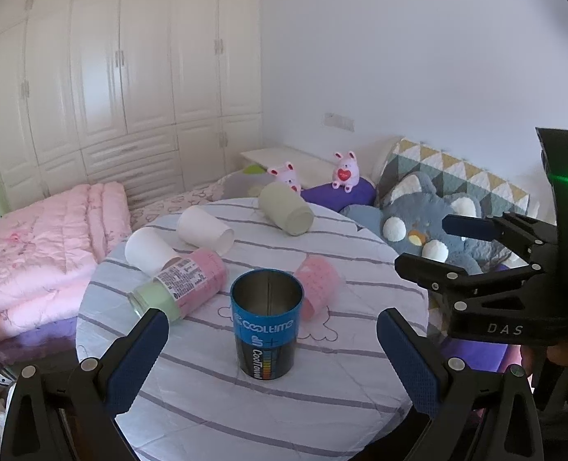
### If I'm looking through this camera, how far away is the striped worktop at pixel <236, 410>, in mm?
204 millimetres.

### Which is the closer of the two, the point at <417, 211> or the blue cup at pixel <267, 323>?
The blue cup at pixel <267, 323>.

### Is the point at <224, 280> nearer to the point the photo was taken from than the point at <390, 350>?
No.

